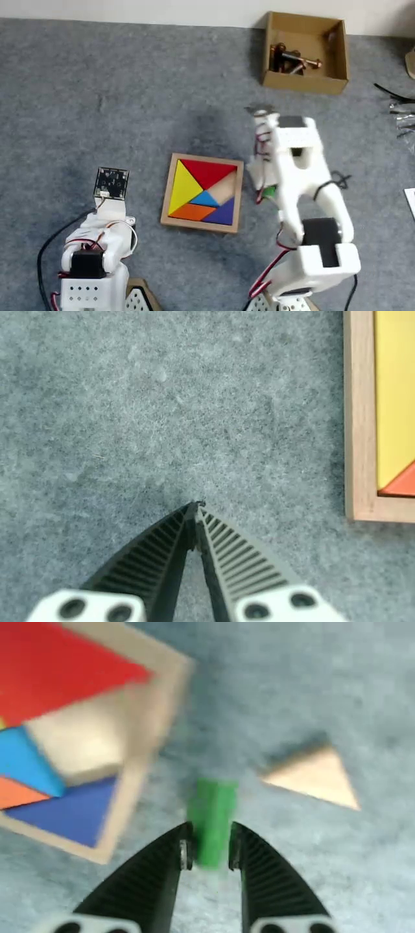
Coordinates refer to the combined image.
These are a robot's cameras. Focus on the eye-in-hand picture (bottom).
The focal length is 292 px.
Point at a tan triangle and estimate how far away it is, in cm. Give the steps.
Position in the image: (314, 778)
Endpoints: (309, 795), (323, 746)
Apparent span = sqrt((323 - 309)**2 + (795 - 746)**2) = 51 px
Actual span ~ 2.3 cm
Distance from the camera = focal length * actual span / apparent span = 292 * 2.3 / 51 = 13.2 cm
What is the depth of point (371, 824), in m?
0.148
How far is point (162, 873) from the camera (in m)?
0.094
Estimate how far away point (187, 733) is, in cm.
12.9
